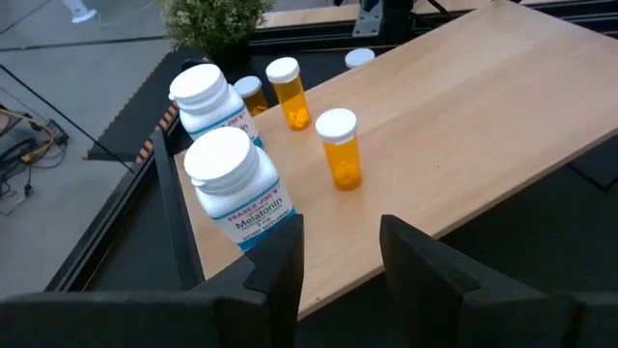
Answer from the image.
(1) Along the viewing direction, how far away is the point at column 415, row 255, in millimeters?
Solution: 77 mm.
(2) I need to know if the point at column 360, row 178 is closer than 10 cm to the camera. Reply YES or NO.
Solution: NO.
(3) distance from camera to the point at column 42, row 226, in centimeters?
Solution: 166.1 cm.
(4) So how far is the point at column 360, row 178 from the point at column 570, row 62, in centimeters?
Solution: 21.9 cm.
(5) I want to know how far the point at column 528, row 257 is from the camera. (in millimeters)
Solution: 319 mm.
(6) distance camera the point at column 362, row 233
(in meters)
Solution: 0.215 m.
